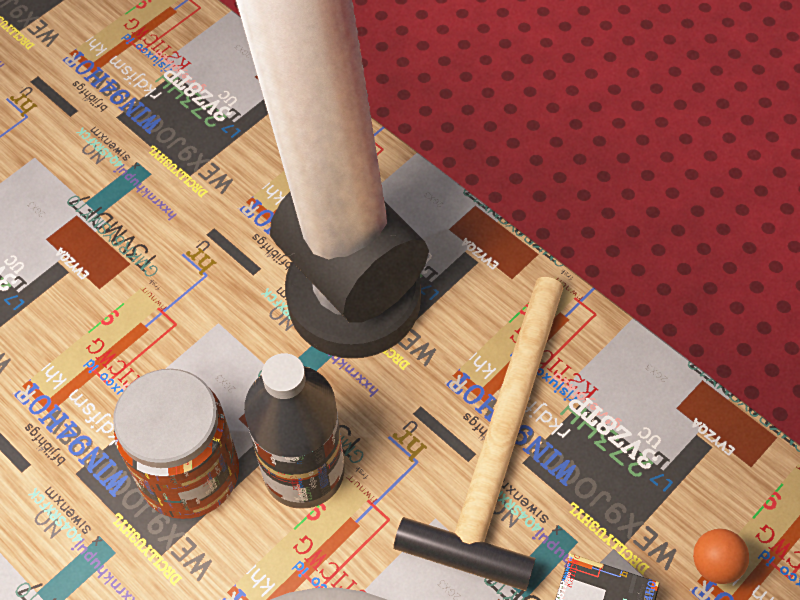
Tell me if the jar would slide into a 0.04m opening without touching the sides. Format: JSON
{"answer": false}
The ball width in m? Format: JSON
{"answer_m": 0.041}
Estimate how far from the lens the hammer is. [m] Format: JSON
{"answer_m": 1.032}
